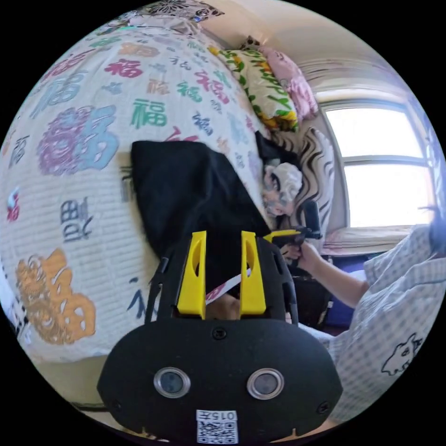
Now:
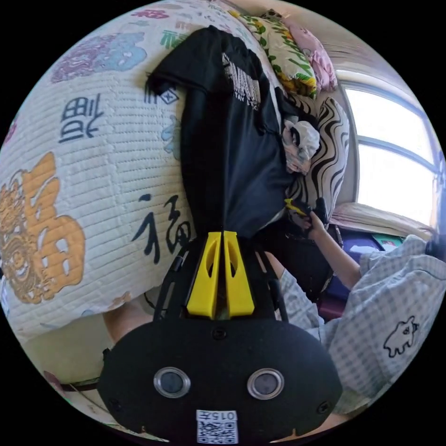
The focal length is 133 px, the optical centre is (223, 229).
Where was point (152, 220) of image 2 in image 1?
[140, 295]
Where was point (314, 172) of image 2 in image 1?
[298, 211]
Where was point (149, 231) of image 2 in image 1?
[139, 303]
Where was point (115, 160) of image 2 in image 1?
[109, 255]
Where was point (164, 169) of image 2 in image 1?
[145, 257]
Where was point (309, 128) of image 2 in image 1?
[290, 170]
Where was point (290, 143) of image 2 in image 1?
[272, 189]
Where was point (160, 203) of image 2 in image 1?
[145, 282]
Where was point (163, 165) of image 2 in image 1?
[144, 254]
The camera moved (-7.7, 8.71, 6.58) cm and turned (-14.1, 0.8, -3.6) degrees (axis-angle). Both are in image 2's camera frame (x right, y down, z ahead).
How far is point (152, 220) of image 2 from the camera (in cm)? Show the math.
Same point in image 1: (140, 295)
Lens distortion: too large to triangulate
Estimated depth ≈ 20.1 cm
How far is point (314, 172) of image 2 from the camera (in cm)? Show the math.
Same point in image 1: (298, 211)
Lens distortion: too large to triangulate
Estimated depth ≈ 63.8 cm
